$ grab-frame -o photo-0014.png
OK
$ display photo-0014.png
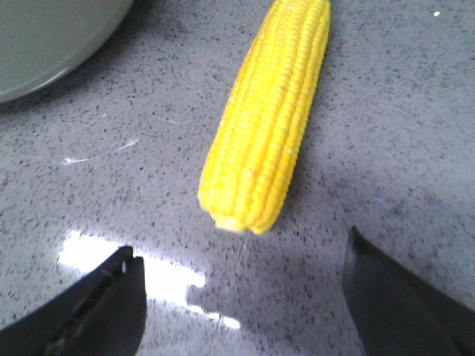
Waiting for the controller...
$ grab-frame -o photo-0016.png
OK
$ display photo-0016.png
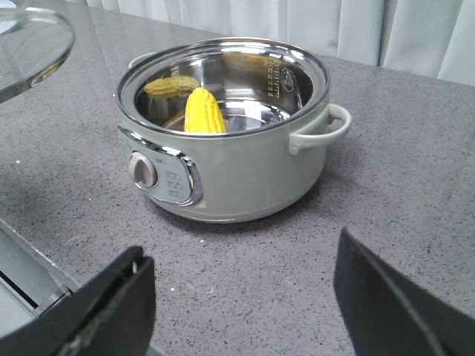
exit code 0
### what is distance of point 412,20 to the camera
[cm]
63.3 cm.

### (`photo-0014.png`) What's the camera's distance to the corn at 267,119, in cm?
20.0 cm.

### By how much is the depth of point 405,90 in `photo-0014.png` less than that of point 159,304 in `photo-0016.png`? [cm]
10.3 cm.

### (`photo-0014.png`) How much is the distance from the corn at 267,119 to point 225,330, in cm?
12.8 cm.

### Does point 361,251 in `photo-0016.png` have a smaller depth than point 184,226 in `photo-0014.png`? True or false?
True.

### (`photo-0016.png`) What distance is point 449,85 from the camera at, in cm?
63.6 cm.

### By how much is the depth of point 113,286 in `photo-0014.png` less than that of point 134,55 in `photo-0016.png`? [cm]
74.1 cm.

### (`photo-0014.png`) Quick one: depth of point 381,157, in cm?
23.8 cm.

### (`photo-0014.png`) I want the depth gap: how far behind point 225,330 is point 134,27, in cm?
5.0 cm.

